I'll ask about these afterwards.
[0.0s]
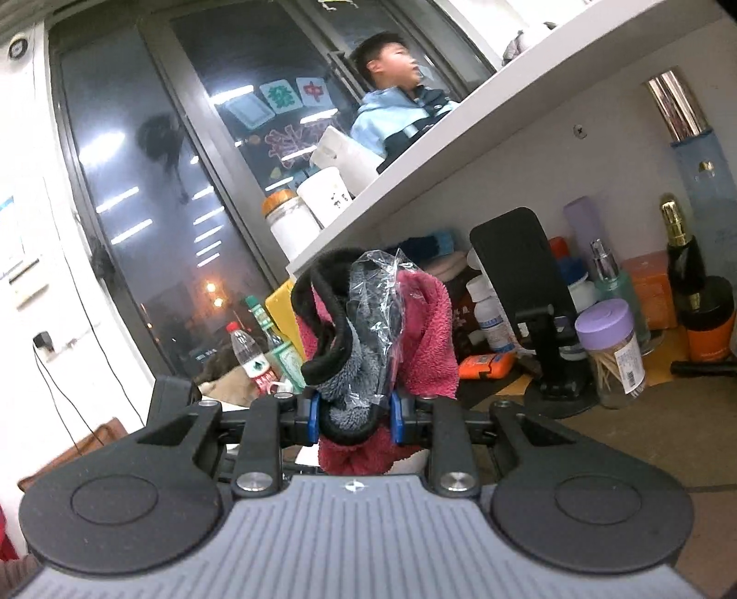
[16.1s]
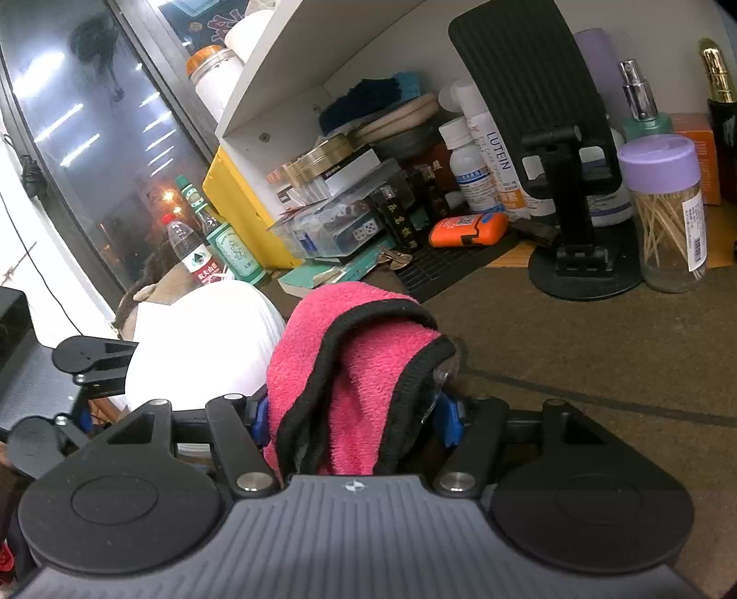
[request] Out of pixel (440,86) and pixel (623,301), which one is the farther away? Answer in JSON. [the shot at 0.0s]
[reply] {"value": "pixel (440,86)"}
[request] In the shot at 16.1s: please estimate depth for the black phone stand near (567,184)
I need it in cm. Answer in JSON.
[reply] {"value_cm": 15.3}
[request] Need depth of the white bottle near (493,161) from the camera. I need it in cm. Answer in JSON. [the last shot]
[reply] {"value_cm": 24.8}
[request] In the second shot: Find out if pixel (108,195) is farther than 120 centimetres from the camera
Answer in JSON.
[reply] {"value": false}
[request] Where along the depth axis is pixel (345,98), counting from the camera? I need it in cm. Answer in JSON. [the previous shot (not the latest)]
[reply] {"value_cm": 142.7}
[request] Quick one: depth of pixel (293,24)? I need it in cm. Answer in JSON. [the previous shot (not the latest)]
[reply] {"value_cm": 136.5}
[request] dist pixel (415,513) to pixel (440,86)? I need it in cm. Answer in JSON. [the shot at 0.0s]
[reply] {"value_cm": 213.4}
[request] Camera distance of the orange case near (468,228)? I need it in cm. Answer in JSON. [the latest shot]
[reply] {"value_cm": 25.4}
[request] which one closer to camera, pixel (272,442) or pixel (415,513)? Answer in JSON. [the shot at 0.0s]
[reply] {"value": "pixel (415,513)"}
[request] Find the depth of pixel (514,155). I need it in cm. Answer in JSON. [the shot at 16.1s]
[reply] {"value_cm": 17.3}
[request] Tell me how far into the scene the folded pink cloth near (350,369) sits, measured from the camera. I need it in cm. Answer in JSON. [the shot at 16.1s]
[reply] {"value_cm": 10.2}
